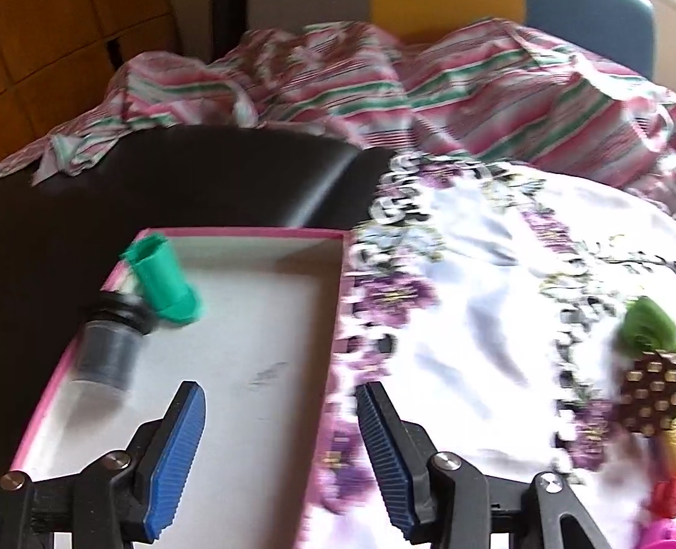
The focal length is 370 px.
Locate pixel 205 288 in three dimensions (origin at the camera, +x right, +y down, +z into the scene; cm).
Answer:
(-10.8, 1.1, 28.6)

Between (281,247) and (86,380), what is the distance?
0.178 metres

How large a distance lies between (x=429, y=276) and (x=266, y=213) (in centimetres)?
17.6

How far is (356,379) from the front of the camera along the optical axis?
0.232 metres

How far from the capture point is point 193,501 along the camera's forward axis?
0.171 m

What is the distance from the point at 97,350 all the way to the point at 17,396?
0.436 feet

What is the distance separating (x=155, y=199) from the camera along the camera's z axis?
40.0 centimetres

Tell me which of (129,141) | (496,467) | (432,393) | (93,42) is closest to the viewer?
(496,467)

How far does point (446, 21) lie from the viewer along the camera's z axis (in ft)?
2.312

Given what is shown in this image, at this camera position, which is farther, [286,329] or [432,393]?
[286,329]

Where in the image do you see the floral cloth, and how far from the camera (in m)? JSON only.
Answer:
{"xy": [487, 303], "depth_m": 0.277}

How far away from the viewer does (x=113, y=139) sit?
1.752 feet

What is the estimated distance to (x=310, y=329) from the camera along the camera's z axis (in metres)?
0.255

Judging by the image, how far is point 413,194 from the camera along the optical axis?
14.57 inches

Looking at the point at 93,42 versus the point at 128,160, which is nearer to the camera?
the point at 128,160

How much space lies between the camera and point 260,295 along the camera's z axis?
279 millimetres

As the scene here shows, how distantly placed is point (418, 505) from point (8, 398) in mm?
344

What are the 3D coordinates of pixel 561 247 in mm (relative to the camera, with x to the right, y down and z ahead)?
(226, -29, 322)
